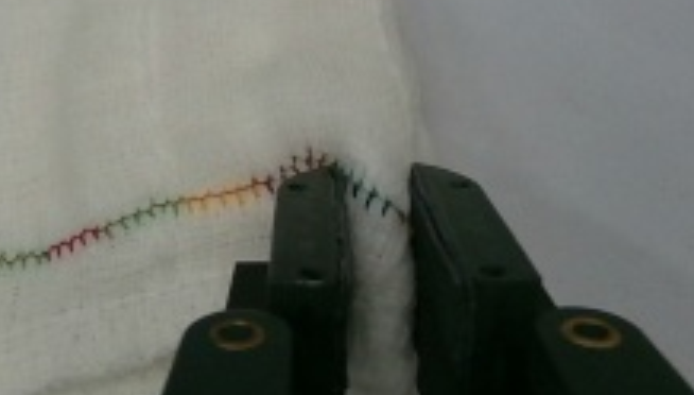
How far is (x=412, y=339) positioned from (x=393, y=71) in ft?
0.125

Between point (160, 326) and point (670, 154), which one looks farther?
point (670, 154)

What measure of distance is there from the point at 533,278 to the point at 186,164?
0.051m

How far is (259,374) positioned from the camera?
61 mm

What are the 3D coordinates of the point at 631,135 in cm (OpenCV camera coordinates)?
(5.3, -1.2, 13.2)

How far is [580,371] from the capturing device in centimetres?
6.3

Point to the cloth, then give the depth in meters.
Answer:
(84, 97), 0.115 meters

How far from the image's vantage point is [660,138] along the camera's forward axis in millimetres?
131

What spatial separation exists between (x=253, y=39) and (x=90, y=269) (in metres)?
0.044

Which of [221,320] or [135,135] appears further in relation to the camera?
[135,135]

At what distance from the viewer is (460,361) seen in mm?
73

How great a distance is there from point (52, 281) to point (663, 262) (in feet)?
0.322

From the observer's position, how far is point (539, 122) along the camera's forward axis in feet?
0.443

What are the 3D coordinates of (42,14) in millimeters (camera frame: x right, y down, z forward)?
(-61, -37, 134)

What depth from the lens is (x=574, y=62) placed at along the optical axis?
0.141 meters

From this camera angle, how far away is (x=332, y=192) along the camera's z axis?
3.54 inches

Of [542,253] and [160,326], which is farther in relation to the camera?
[542,253]

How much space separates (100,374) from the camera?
8.9cm
